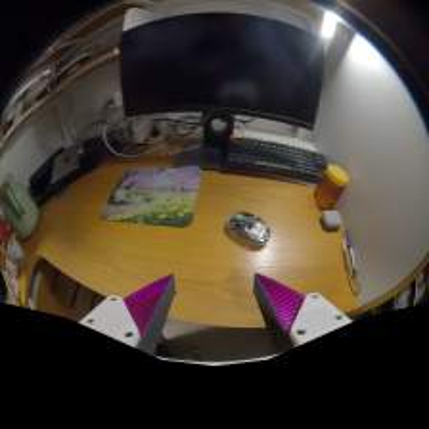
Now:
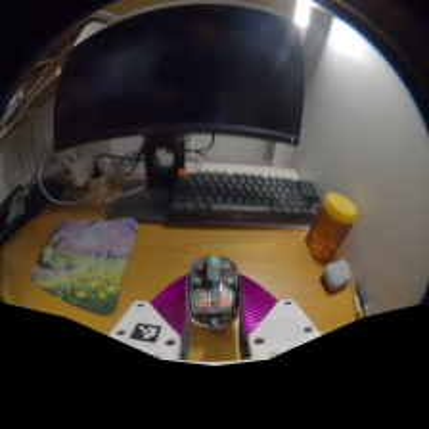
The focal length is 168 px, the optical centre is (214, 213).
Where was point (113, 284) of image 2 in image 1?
[189, 207]
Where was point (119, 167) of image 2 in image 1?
[176, 128]
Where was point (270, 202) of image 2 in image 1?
[292, 163]
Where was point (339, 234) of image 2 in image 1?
[335, 193]
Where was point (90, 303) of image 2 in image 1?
[171, 220]
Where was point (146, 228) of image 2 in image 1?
[207, 173]
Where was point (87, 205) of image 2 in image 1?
[151, 157]
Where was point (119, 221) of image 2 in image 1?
[186, 168]
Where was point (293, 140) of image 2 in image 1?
[309, 127]
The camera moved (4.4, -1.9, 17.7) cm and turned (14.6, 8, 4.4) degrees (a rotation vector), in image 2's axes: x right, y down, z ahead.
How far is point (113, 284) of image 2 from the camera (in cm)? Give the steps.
Same point in image 1: (189, 207)
Lens distortion: too large to triangulate
Depth by eye ≈ 21.2 cm
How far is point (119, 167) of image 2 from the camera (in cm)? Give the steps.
Same point in image 1: (176, 128)
Lens distortion: too large to triangulate
Depth by eye ≈ 47.8 cm
